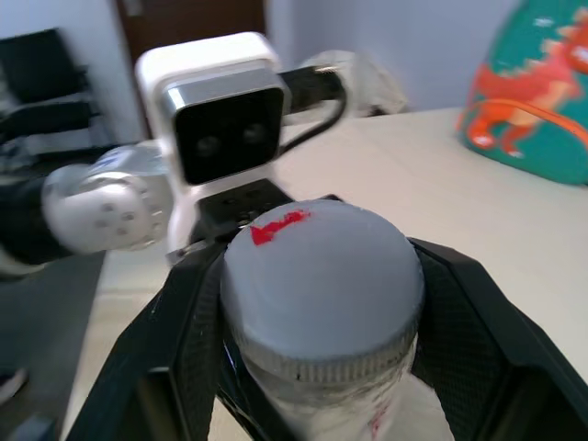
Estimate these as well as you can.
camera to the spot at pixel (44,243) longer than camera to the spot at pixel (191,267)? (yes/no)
Yes
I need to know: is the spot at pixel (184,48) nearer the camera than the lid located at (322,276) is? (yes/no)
No
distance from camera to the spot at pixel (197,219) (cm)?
Approx. 15.8 centimeters
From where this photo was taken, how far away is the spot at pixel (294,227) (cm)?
Approx. 9.2 centimeters
